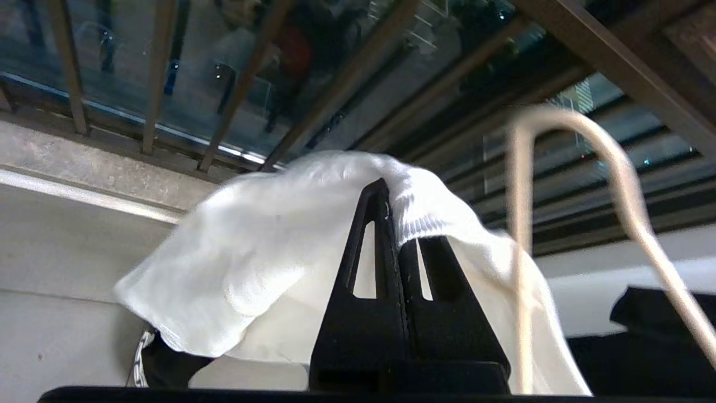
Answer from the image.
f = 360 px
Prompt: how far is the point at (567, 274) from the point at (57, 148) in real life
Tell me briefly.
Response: Roughly 1432 millimeters.

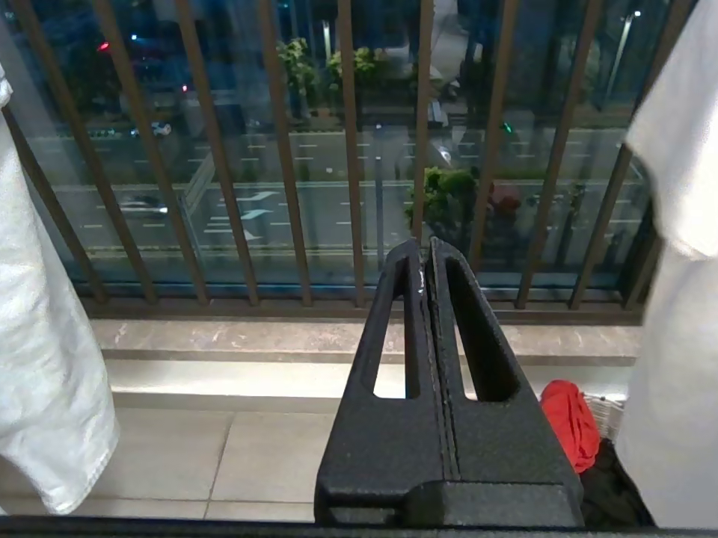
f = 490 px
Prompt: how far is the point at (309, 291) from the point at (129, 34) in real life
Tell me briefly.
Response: Roughly 610 millimeters.

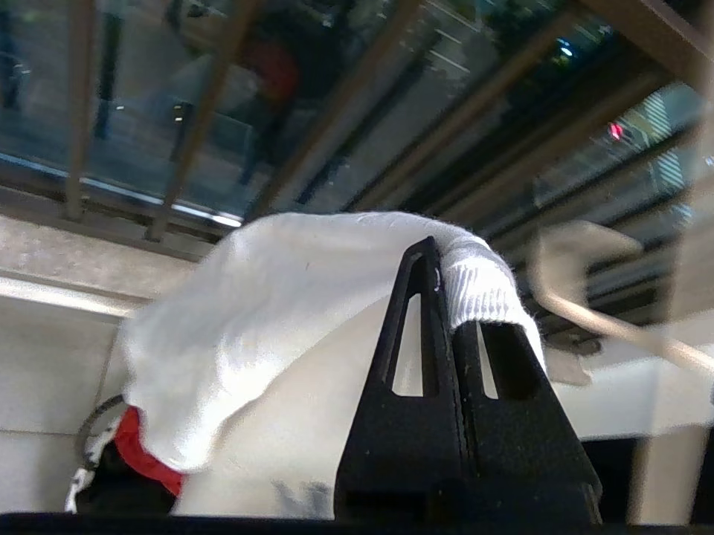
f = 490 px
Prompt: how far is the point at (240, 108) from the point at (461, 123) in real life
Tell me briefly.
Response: Roughly 271 millimeters.

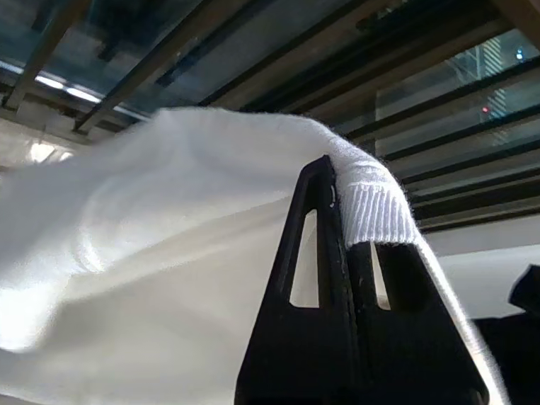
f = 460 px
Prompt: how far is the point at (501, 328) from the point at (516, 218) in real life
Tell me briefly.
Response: Roughly 455 millimeters.

